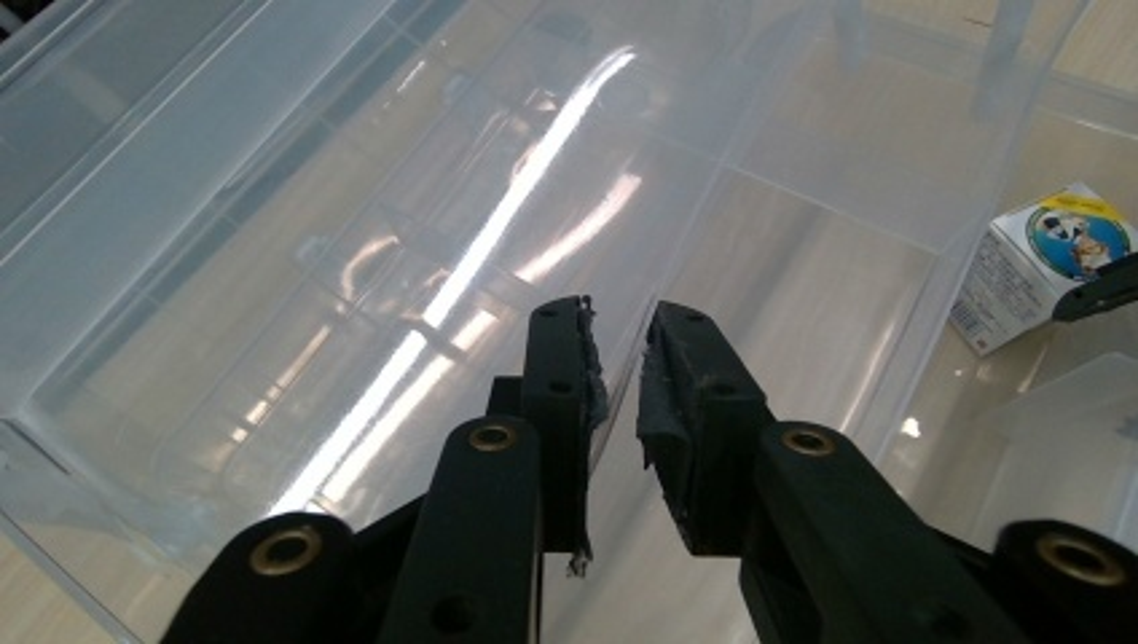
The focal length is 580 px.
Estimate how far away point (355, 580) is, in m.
0.060
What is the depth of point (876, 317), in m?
0.308
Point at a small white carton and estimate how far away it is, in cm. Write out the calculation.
Location: (1042, 264)
Edge pixels: (996, 217), (1059, 297)
Size in pixels = √((1059 - 996)² + (297 - 217)²) = 102 px
Actual size ≈ 4.1 cm
Depth = focal length × actual size / size in pixels = 580 × 4.1 / 102 = 23.3 cm
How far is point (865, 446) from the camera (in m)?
0.282
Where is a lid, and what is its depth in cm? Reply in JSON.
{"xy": [403, 242], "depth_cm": 35.1}
